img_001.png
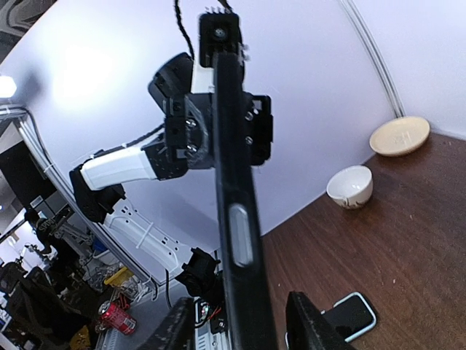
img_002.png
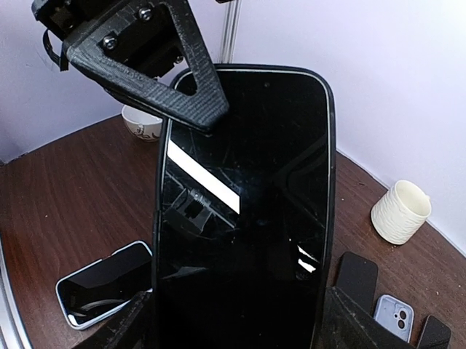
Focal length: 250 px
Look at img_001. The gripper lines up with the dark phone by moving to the right.
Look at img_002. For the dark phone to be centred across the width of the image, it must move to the left.
